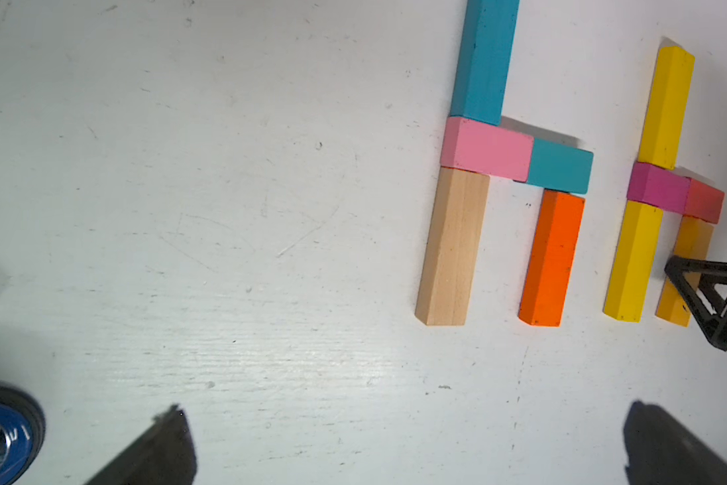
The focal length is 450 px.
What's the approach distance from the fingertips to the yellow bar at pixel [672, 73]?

294 mm.

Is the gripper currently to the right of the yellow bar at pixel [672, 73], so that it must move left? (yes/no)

No.

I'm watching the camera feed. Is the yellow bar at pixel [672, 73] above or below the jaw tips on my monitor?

Above.

